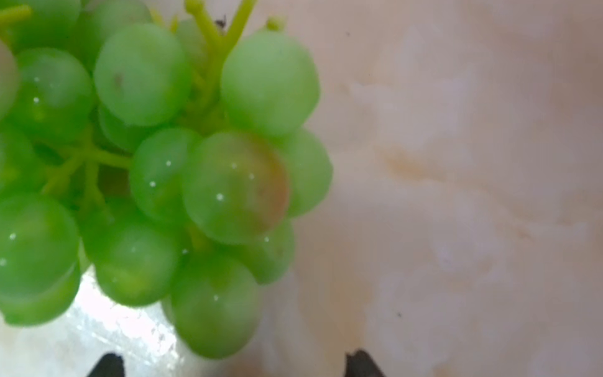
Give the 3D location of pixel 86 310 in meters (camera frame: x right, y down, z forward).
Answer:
(-0.066, 0.034, 0.122)

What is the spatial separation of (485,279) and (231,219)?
3.41 inches

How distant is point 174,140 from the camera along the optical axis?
76mm

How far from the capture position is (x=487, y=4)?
0.400 ft

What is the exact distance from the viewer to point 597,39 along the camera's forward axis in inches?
4.89

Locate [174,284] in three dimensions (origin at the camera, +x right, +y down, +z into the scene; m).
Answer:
(-0.026, 0.018, 0.084)

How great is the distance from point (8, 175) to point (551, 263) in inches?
5.26

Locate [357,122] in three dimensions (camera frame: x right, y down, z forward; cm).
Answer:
(1.5, -1.8, 12.2)

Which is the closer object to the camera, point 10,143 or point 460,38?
point 10,143

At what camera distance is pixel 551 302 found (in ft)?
0.42

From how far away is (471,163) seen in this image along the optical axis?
12.5 cm

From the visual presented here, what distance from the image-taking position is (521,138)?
0.12 meters

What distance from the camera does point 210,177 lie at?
0.07 m

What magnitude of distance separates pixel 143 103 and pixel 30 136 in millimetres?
27

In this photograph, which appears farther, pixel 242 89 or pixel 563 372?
pixel 563 372

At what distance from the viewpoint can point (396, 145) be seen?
0.12 metres

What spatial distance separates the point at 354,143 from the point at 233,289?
5.8 centimetres

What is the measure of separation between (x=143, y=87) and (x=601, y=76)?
4.76 inches

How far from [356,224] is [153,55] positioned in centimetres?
7.5

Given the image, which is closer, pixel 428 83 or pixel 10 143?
pixel 10 143

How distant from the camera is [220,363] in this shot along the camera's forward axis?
125mm
